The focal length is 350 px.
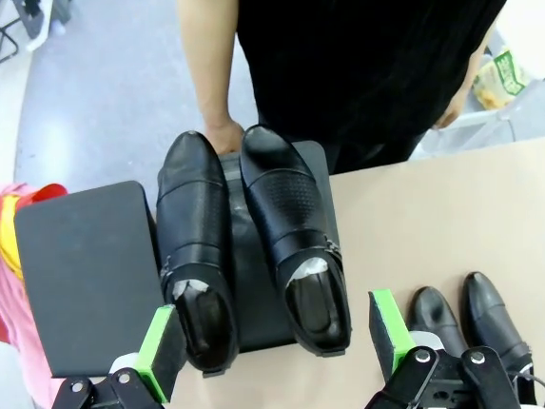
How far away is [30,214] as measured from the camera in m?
0.394

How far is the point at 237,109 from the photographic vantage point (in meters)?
1.580

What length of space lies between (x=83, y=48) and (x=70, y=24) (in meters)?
0.321

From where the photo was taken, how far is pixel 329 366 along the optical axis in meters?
0.464

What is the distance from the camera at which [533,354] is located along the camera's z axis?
18.02 inches

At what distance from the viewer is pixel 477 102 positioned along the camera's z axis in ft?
5.187

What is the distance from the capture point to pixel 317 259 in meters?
0.327

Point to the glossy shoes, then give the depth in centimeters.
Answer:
[291,232], 34.4 centimeters

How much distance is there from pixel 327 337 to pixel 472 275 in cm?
29.3

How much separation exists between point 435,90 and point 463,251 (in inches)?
10.51

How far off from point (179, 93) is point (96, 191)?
134.0 cm

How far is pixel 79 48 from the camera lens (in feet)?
5.706

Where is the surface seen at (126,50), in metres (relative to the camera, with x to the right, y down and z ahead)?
(-0.827, -0.879, 1.715)

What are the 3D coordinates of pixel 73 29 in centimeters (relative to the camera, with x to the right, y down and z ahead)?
(-129.8, -115.6, 179.0)

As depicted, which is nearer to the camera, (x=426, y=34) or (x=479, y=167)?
(x=426, y=34)

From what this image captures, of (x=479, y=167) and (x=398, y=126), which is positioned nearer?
(x=398, y=126)

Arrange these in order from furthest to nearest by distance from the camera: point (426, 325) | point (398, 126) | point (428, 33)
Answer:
1. point (398, 126)
2. point (426, 325)
3. point (428, 33)

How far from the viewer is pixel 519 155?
560 mm
